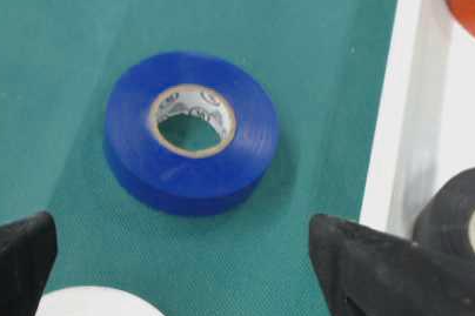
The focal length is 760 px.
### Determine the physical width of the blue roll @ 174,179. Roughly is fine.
I'd say 7 cm.

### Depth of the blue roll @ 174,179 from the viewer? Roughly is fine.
About 30 cm from the camera.

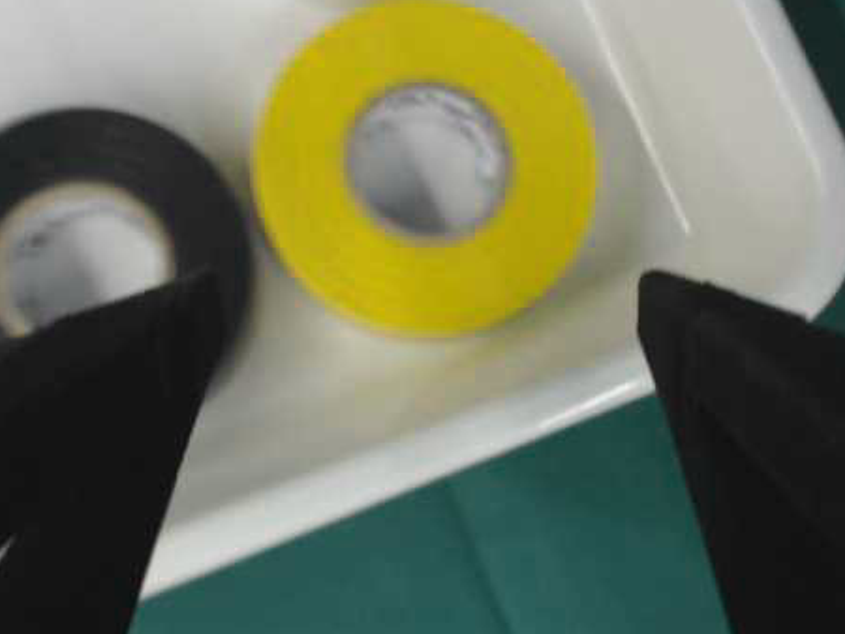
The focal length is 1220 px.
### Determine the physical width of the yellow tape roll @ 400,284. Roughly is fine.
I'd say 7 cm.

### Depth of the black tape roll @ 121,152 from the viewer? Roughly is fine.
About 26 cm from the camera.

